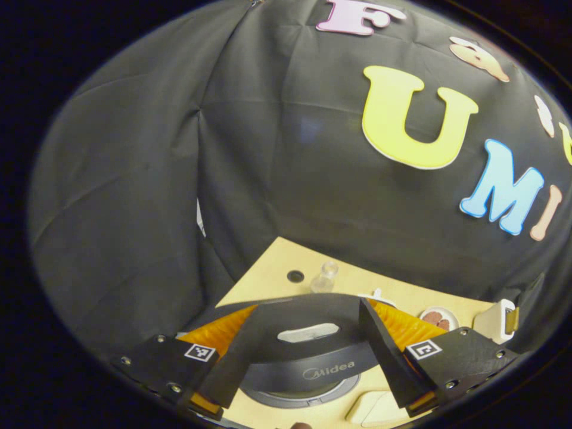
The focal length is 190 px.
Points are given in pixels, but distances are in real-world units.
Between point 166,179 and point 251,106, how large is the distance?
0.389 m

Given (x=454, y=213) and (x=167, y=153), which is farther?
(x=167, y=153)

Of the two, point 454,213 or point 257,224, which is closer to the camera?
point 454,213

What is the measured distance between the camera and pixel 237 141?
585 millimetres

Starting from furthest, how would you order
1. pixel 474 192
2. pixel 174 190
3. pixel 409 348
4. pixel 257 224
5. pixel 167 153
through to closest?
1. pixel 257 224
2. pixel 174 190
3. pixel 167 153
4. pixel 474 192
5. pixel 409 348

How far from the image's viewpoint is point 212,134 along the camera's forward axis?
1.960 feet

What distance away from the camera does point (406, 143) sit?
15.61 inches

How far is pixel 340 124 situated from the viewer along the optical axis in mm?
451

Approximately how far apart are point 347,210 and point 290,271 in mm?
291

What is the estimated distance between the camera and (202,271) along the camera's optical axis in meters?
0.895

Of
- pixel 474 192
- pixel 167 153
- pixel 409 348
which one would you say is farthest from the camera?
pixel 167 153

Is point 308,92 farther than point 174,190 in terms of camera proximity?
No

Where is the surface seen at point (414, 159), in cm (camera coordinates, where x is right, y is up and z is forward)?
(33.9, 17.3, 40.8)

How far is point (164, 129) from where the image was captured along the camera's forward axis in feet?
1.534

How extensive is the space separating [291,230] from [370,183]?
0.347m

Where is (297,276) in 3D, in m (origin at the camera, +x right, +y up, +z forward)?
(0.034, -0.228, 0.591)

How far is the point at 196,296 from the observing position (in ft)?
2.767

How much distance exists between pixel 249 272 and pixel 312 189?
362mm

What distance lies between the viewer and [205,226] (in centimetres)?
85.1

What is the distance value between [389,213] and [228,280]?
0.982 metres

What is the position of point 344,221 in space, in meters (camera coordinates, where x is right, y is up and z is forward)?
(0.188, -0.027, 0.593)

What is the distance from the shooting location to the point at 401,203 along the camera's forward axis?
48.5 centimetres

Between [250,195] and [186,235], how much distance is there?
332mm
